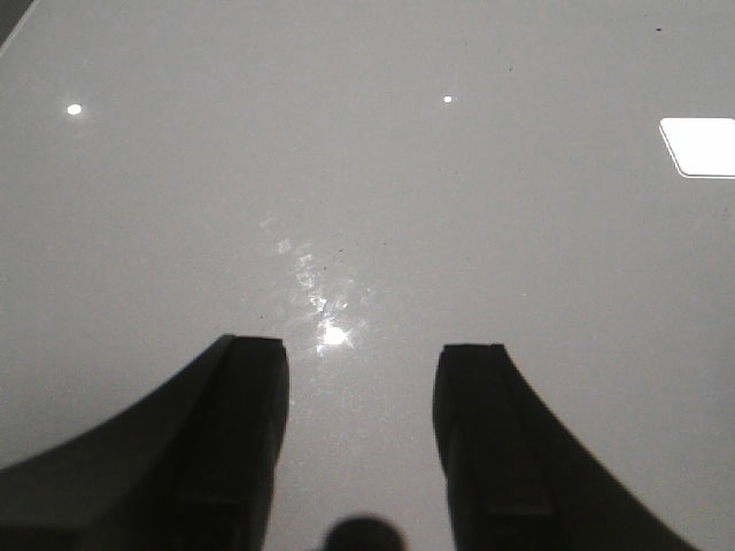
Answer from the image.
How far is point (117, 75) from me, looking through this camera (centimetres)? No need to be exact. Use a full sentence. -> From where the picture was taken, point (117, 75) is about 51 cm away.
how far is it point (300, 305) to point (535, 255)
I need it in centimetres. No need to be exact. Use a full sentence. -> Taking depth into account, point (300, 305) and point (535, 255) are 16 cm apart.
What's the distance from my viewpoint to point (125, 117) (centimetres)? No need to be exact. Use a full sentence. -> The camera sees point (125, 117) at a depth of 47 cm.
